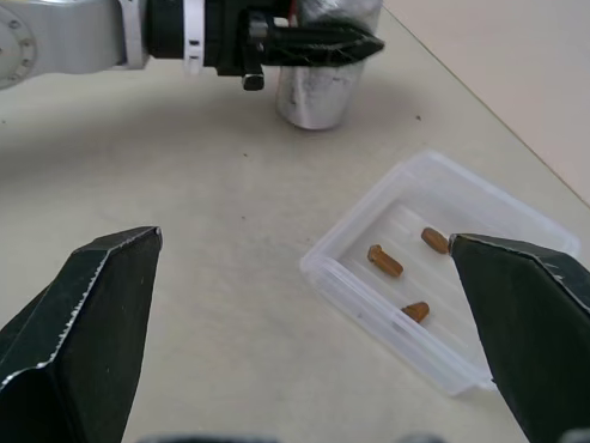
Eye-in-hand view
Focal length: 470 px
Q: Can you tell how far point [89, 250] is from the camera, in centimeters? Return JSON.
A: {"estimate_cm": 7.5}
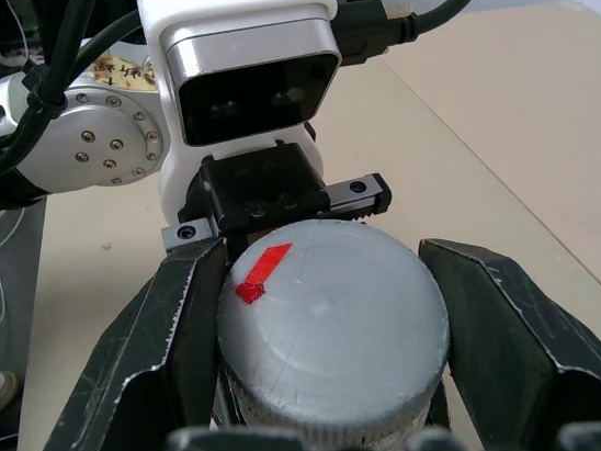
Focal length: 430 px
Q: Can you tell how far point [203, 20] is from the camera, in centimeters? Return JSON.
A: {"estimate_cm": 10.0}
